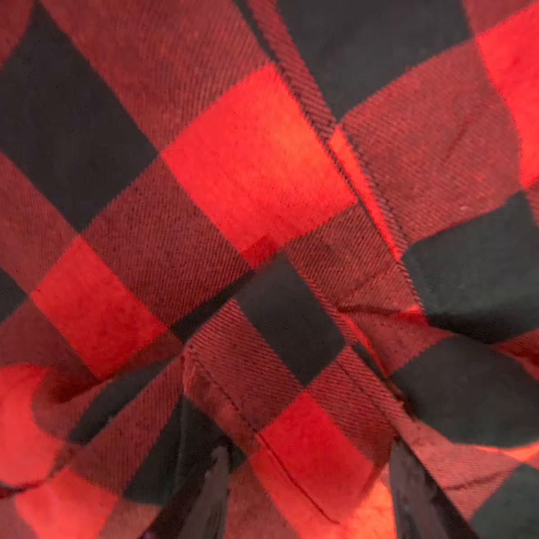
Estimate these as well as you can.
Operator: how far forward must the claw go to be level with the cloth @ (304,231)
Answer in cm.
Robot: 3 centimetres
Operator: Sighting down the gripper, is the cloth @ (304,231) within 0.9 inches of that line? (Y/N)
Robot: N
